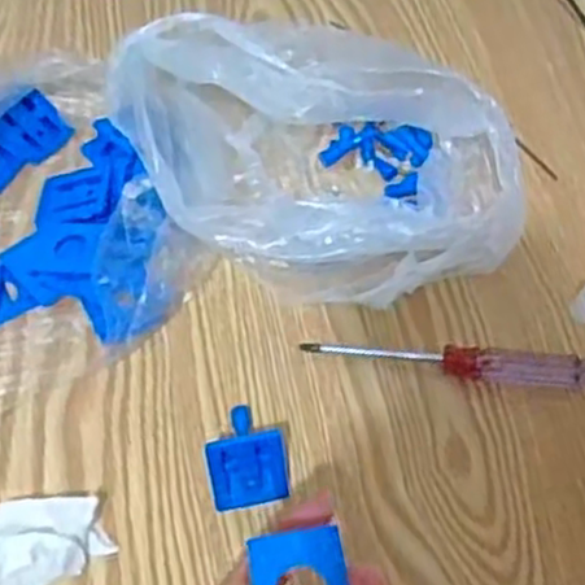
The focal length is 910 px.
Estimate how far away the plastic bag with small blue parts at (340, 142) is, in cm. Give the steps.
Endpoints: (111, 116), (520, 159)
Actual size ≈ 22.6 cm
Size in pixels = √((520 − 111)² + (159 − 116)²) = 411 px
Depth = focal length × actual size ÷ size in pixels = 910 × 22.6 ÷ 411 = 50.0 cm
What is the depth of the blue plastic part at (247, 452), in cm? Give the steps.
Endpoints: (245, 404), (245, 509)
Actual size ≈ 4.9 cm
Size in pixels = 509 − 404 = 105 px
Depth = focal length × actual size ÷ size in pixels = 910 × 4.9 ÷ 105 = 42.5 cm
